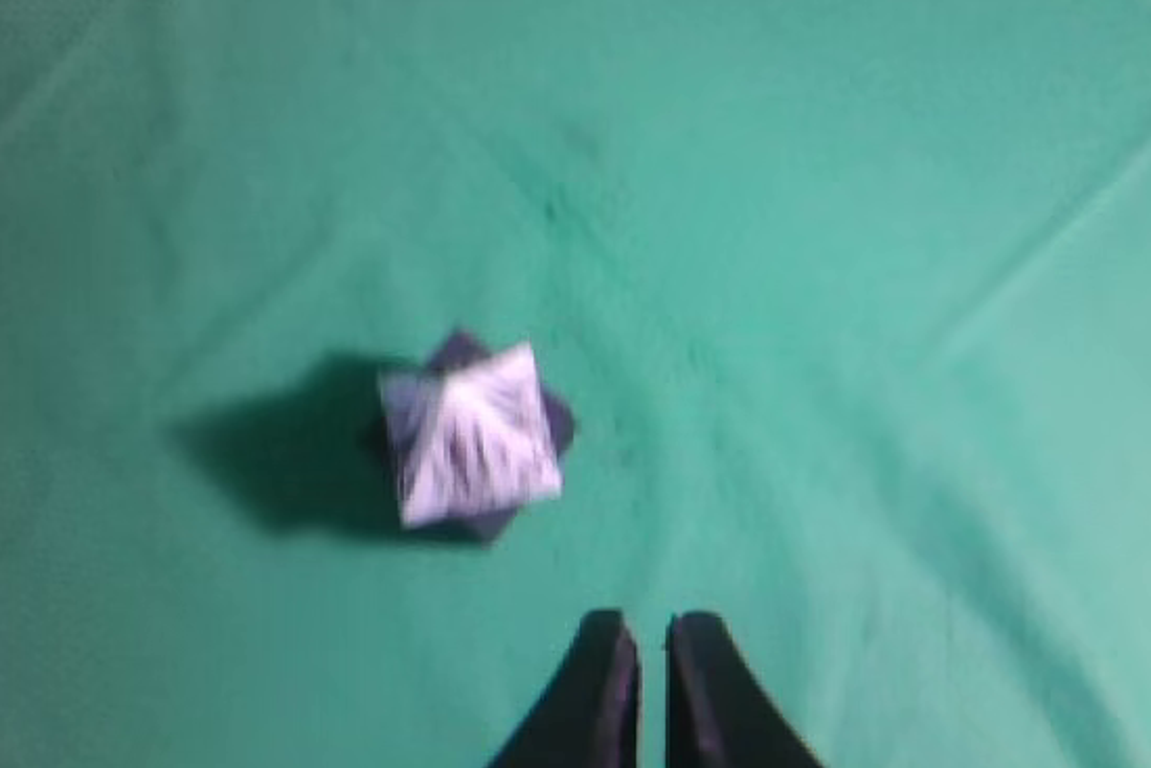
1. How much jaw opening does the pyramid near (469, 432) require? Spell it out.
Six centimetres
